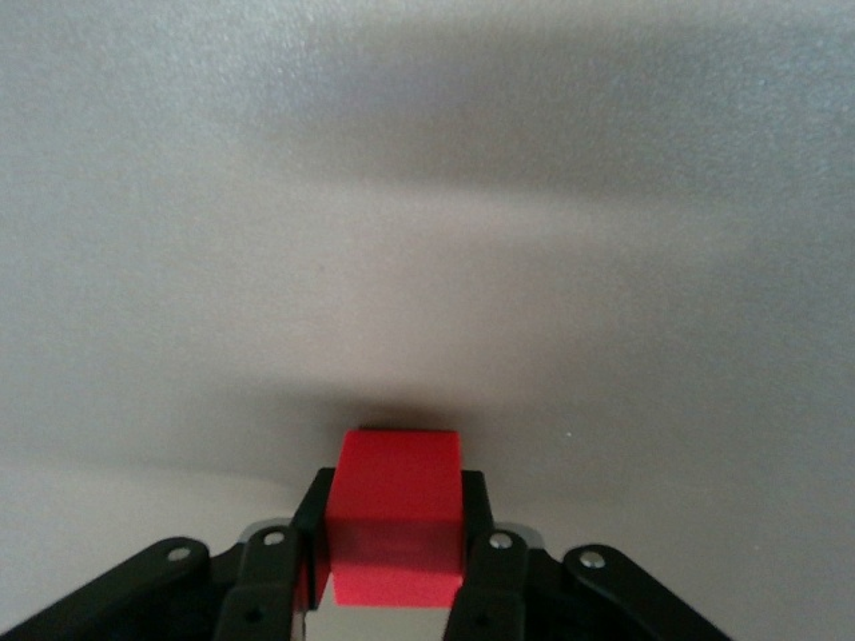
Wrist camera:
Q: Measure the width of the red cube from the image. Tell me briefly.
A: The width of the red cube is 3.5 cm.
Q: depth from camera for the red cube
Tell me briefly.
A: The z-distance from the camera to the red cube is 13.1 cm.
